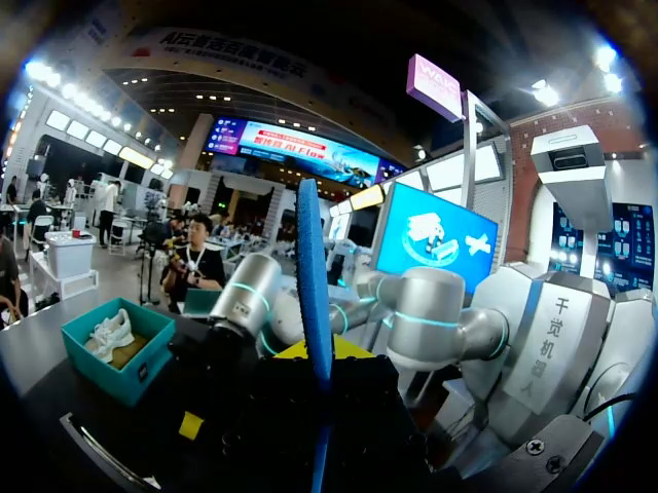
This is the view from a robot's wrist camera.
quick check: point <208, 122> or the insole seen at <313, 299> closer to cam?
the insole seen at <313, 299>

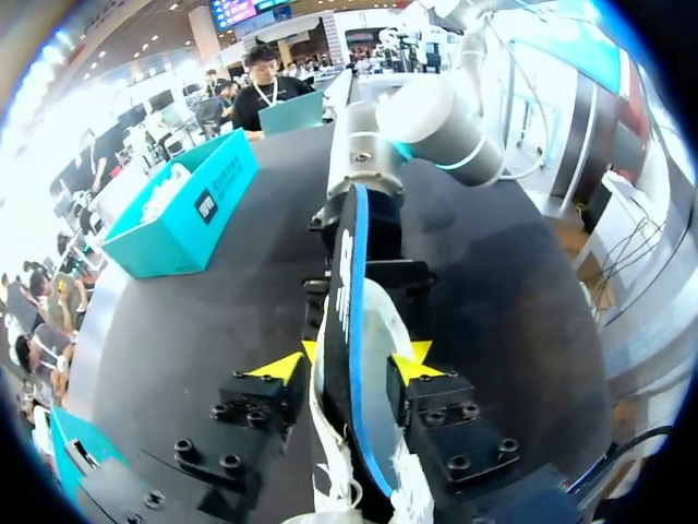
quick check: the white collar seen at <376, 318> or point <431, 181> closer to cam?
the white collar seen at <376, 318>

